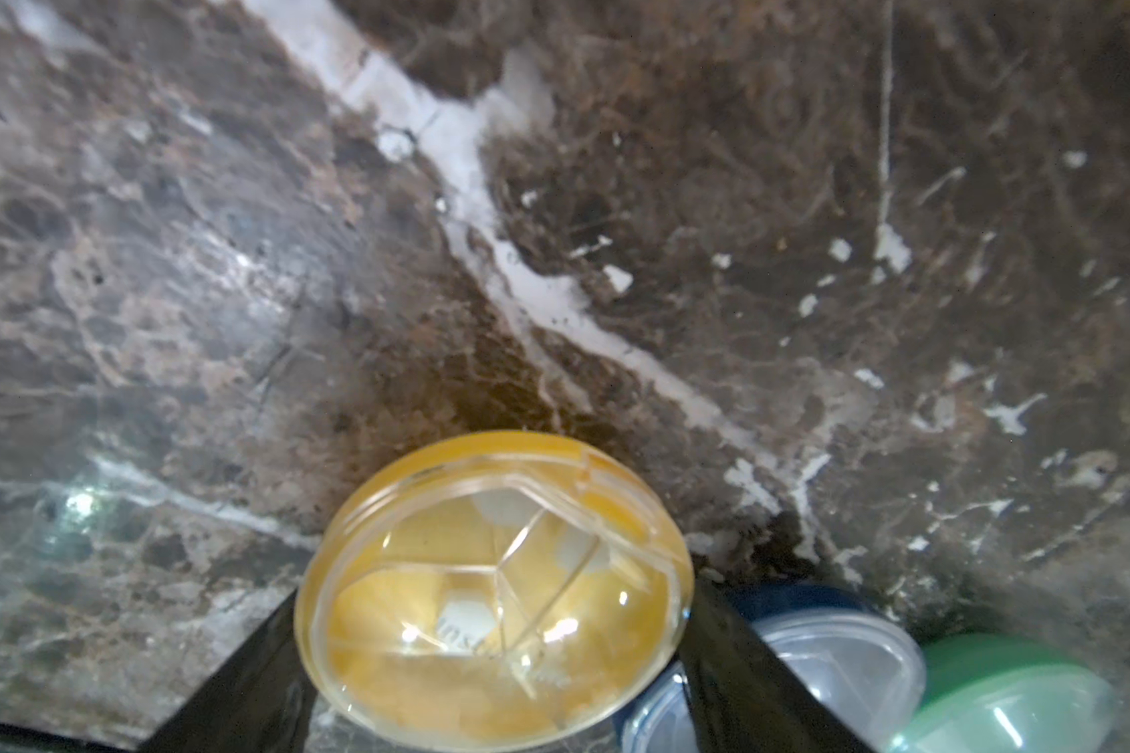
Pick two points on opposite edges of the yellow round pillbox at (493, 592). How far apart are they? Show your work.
Physical size ≈ 7.3 cm
Edge pixels: (297, 643), (684, 544)
Size in pixels = √((684 − 297)² + (643 − 544)²) = 399 px
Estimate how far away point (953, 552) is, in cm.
11.9
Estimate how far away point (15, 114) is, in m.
0.06
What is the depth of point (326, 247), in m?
0.07
